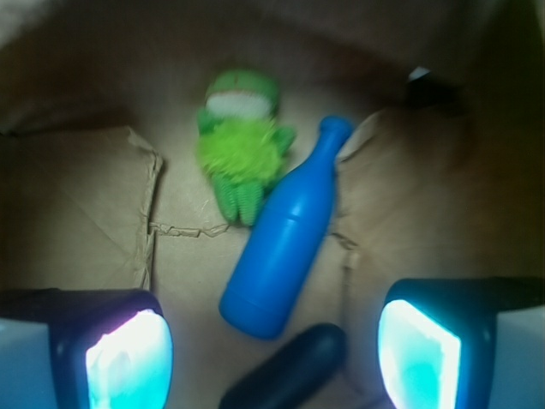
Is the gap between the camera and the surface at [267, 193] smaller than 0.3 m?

Yep

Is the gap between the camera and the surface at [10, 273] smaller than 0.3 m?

Yep

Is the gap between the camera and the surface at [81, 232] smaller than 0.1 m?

Nope

